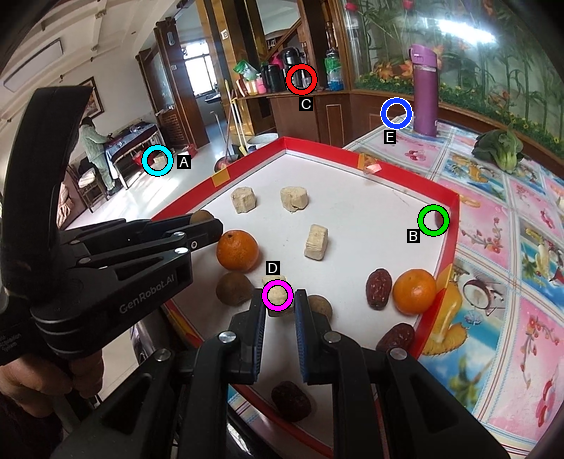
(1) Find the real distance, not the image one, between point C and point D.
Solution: 1.80 meters
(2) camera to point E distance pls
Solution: 1.02 meters
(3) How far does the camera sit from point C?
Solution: 1.36 meters
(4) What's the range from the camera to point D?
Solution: 0.12 meters
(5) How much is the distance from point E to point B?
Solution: 1.24 meters
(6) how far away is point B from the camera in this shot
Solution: 0.19 meters
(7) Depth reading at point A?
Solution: 3.21 meters
